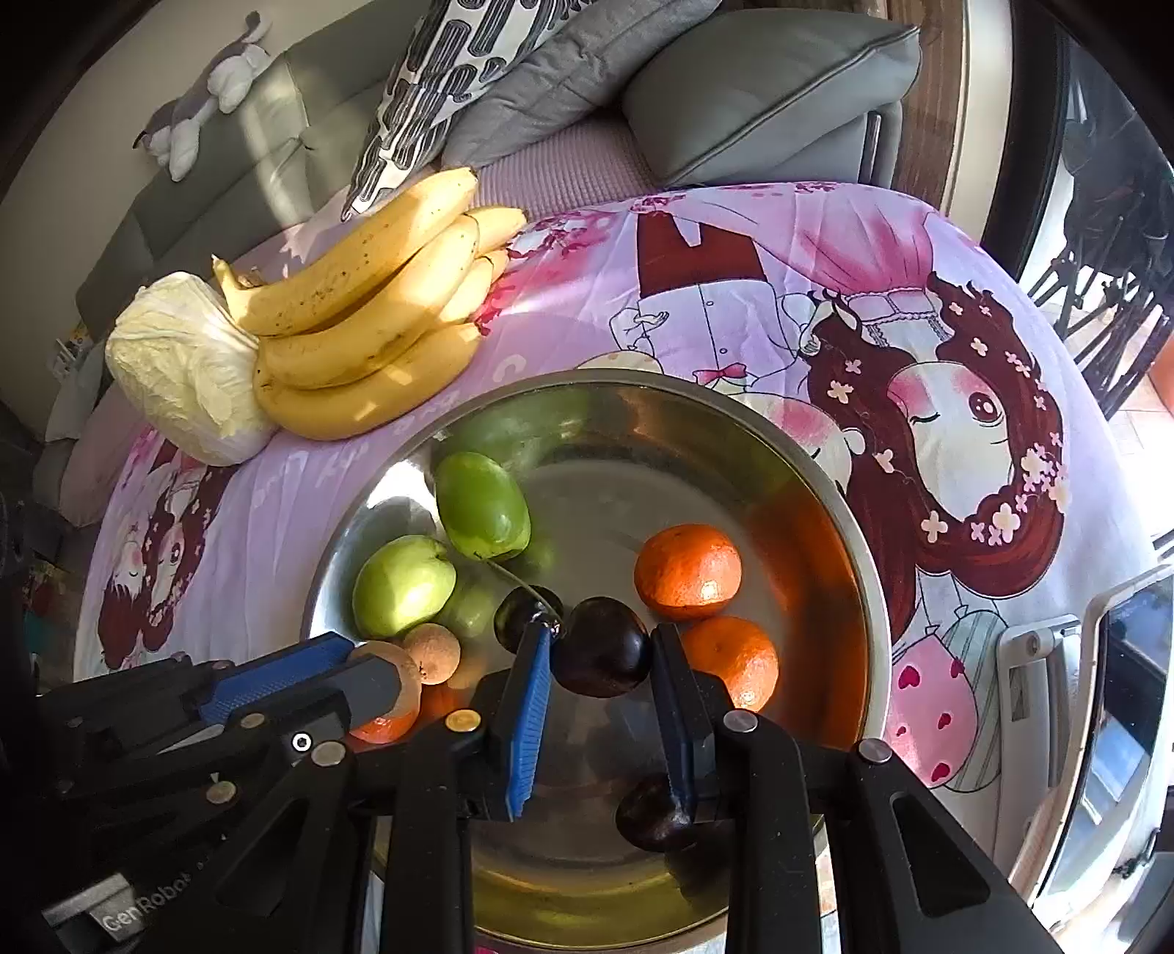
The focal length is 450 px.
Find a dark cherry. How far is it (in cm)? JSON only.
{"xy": [602, 646], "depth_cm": 11.5}
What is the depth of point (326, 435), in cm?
25.6
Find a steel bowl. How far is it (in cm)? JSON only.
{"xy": [783, 495], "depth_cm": 15.8}
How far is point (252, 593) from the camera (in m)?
0.229
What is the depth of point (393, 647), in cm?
14.3
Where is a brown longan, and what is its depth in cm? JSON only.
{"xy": [431, 652], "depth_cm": 16.5}
